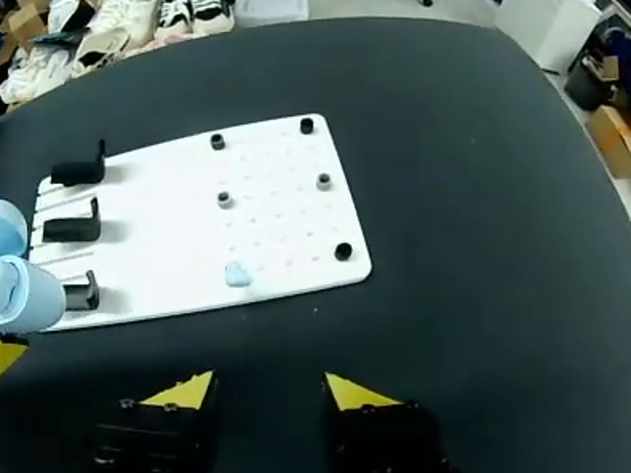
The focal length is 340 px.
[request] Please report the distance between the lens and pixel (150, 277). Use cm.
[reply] 23.5 centimeters
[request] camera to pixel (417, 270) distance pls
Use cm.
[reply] 25.8 centimeters
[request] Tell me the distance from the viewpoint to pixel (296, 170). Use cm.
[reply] 27.8 centimeters
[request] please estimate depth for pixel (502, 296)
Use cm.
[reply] 25.4 centimeters
